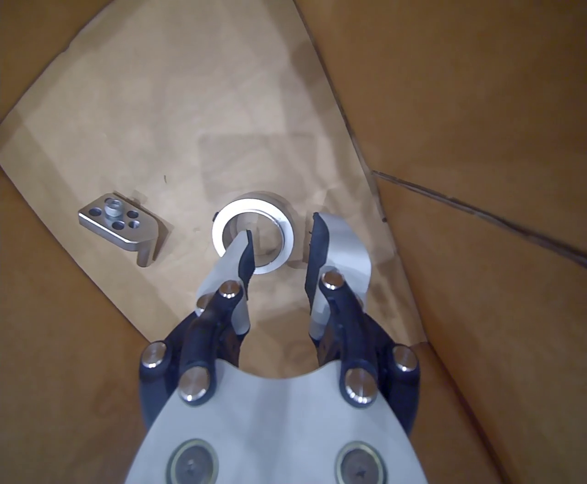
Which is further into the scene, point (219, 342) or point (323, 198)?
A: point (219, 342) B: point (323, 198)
B
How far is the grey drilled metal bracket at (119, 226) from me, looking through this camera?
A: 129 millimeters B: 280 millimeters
A
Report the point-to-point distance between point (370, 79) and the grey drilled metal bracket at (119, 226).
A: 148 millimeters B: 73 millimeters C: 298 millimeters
A
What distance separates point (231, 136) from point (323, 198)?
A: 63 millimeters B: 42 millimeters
A
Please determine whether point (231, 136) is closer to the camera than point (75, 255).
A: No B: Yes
B
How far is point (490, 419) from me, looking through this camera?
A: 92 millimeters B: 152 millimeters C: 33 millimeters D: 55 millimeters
A
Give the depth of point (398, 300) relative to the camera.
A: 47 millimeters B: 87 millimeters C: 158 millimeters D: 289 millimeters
C
